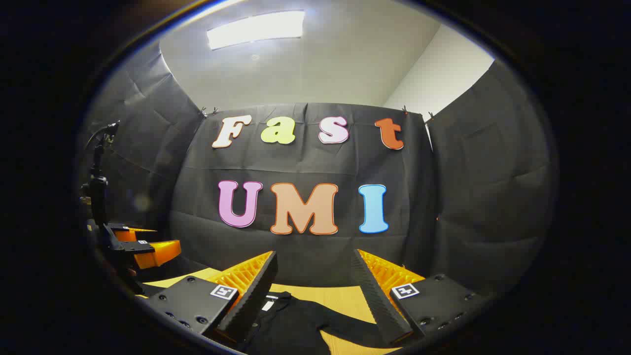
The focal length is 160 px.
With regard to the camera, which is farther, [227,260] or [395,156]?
[395,156]

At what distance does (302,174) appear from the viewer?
2.943ft

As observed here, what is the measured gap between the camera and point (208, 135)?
3.328 ft

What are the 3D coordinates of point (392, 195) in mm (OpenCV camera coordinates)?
(446, 17, 834)

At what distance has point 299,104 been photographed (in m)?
1.08

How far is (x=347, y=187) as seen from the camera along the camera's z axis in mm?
860

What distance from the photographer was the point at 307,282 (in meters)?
0.73

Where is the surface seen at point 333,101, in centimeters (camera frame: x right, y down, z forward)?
(32.1, -162.1, 215.0)

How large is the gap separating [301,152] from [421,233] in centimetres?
91.3

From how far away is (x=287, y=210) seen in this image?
2.757ft

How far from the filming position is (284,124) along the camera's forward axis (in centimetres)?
102.9

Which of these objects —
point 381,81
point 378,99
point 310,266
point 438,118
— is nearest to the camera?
point 310,266

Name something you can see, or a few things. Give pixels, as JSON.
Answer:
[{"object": "sleeve", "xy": [355, 325]}]

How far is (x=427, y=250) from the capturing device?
741 millimetres

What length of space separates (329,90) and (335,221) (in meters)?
2.17

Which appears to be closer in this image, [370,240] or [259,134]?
[370,240]

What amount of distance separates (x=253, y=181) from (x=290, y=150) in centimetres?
31.0

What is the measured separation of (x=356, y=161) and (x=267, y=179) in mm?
519
